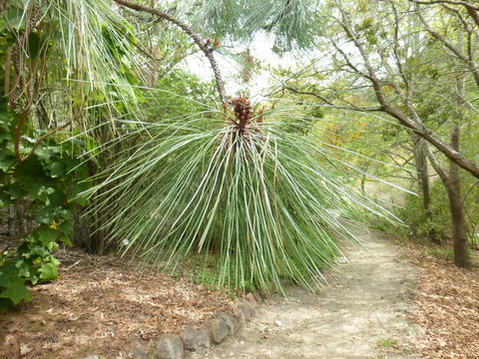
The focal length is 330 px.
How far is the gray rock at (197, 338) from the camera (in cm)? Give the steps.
Edges: (182, 338), (210, 338)
True span: about 20.7 cm
Span in pixels = 210 - 182 = 28 px
Depth = focal length * true span / span in pixels = 330 * 20.7 / 28 = 244.0 cm
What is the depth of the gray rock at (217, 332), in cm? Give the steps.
Edges: (218, 318), (218, 344)
True span: about 20.2 cm
Span in pixels = 344 - 318 = 26 px
Depth = focal length * true span / span in pixels = 330 * 20.2 / 26 = 256.4 cm
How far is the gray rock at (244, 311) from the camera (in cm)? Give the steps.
Edges: (234, 311), (255, 311)
True span: about 18.8 cm
Span in pixels = 255 - 234 = 21 px
Depth = focal length * true span / span in pixels = 330 * 18.8 / 21 = 295.4 cm
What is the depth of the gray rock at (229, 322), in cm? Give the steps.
Edges: (221, 312), (236, 333)
True span: about 22.0 cm
Span in pixels = sqrt((236 - 221)^2 + (333 - 312)^2) = 26 px
Depth = focal length * true span / span in pixels = 330 * 22.0 / 26 = 279.2 cm
